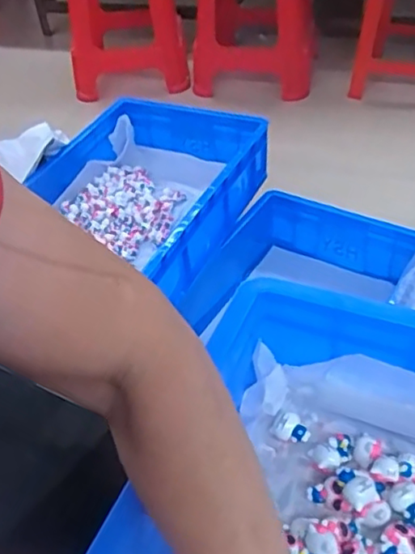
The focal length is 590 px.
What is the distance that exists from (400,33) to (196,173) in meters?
1.337

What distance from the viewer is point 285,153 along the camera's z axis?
178.8cm

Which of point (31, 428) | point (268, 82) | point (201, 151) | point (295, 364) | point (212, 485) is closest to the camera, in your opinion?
point (212, 485)

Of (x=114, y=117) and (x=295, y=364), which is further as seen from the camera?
(x=114, y=117)

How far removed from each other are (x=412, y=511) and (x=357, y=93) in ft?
6.648

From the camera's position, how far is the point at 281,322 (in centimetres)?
50.8

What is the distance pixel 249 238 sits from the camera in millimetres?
1502

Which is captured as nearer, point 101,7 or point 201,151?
point 201,151

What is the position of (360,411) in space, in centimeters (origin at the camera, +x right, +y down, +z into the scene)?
(12.8, 11.3, 48.8)

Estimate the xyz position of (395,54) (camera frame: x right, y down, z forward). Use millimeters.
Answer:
(770, -907, 2457)

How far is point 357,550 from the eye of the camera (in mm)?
411

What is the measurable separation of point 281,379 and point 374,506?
12.1 centimetres

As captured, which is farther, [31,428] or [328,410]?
[328,410]

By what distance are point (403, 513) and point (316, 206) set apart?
103.8cm

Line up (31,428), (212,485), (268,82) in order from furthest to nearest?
1. (268,82)
2. (31,428)
3. (212,485)

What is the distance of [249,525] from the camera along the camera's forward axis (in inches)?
11.79

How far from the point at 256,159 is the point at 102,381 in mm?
1192

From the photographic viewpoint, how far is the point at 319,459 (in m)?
0.486

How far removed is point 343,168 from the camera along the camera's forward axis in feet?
5.797

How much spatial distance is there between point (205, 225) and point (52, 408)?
32.18 inches

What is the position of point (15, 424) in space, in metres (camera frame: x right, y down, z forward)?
(-0.145, 0.112, 0.448)

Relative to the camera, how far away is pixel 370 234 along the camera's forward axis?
1.366 m

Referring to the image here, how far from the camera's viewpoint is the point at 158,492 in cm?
30.8
